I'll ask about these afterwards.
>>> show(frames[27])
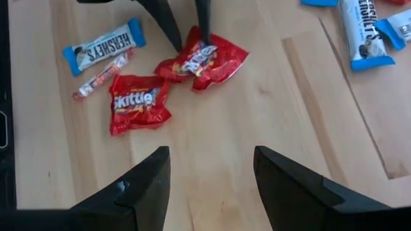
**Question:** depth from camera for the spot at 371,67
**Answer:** About 23.0 centimeters.

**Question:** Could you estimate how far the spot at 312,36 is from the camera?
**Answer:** It's roughly 25.4 centimeters from the lens.

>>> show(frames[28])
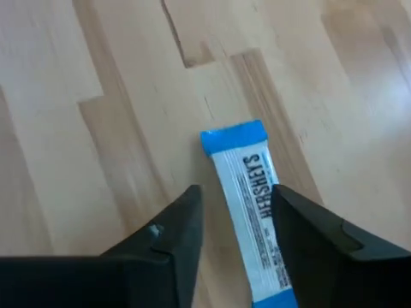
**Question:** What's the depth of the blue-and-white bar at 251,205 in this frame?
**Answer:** It's roughly 12.8 centimeters from the lens.

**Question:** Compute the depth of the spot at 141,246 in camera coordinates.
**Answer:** That's 6.2 centimeters.

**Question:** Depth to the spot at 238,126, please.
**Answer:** Roughly 14.1 centimeters from the viewpoint.

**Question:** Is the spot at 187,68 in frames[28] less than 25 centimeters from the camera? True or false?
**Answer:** true

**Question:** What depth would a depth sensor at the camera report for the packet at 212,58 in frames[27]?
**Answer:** It's roughly 24.9 centimeters from the lens.

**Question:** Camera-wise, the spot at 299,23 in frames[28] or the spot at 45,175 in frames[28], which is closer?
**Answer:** The spot at 45,175 in frames[28].

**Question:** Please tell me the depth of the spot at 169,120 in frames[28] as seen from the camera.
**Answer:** It's about 14.1 centimeters away.

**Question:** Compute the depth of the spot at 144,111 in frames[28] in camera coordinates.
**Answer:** About 14.0 centimeters from the camera.

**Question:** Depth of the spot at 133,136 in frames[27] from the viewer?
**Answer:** About 25.5 centimeters.

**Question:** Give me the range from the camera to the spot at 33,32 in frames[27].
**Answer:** Maybe 30.4 centimeters.

